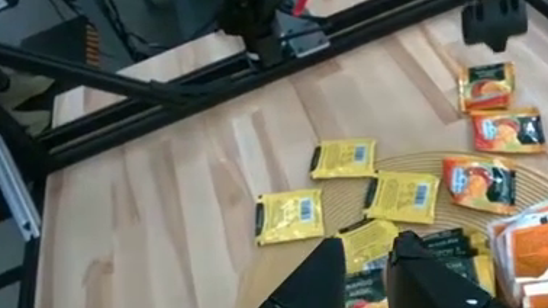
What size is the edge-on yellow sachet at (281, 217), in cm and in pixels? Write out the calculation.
True span ≈ 7.3 cm
Endpoints: (255, 220), (320, 213)
Span in the image = √((320 − 255)² + (220 − 213)²) = 65 px
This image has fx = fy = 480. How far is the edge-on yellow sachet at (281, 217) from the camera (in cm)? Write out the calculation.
Distance = focal length × true span ÷ span in the image = 480 × 7.3 ÷ 65 = 53.9 cm
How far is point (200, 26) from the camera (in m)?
2.035
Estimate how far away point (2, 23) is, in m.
2.342
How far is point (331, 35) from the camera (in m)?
0.685
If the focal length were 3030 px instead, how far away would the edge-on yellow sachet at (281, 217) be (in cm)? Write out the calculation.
Distance = focal length × true span ÷ span in the image = 3030 × 7.3 ÷ 65 = 340.3 cm
